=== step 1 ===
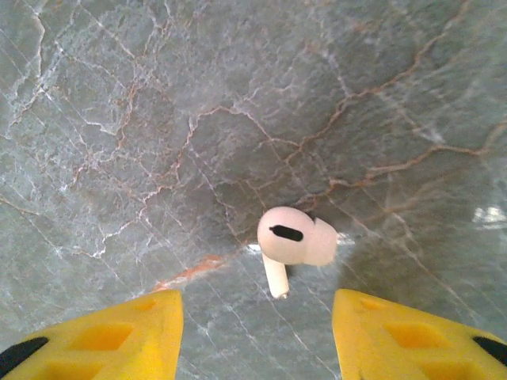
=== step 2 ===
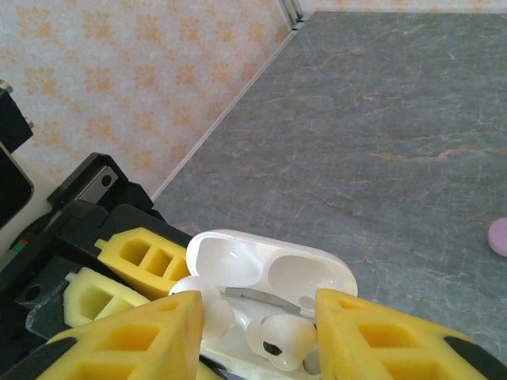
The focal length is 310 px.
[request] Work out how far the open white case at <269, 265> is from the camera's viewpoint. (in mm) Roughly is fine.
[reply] 104 mm.
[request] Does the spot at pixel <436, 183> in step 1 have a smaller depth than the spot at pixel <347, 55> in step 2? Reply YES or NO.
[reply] YES.
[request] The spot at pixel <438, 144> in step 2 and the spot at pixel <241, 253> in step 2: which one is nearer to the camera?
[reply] The spot at pixel <241, 253> in step 2.
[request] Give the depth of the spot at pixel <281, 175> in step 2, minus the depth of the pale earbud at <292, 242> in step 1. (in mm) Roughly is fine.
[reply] 459 mm.
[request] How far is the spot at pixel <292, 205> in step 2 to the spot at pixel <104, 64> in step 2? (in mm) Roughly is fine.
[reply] 452 mm.
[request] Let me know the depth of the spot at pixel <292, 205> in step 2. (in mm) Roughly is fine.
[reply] 501 mm.
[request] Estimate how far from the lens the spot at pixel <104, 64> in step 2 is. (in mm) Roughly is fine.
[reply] 595 mm.
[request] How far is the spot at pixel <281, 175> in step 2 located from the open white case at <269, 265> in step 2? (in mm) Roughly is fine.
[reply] 444 mm.
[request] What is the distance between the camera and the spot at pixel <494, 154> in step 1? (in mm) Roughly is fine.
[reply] 67 mm.
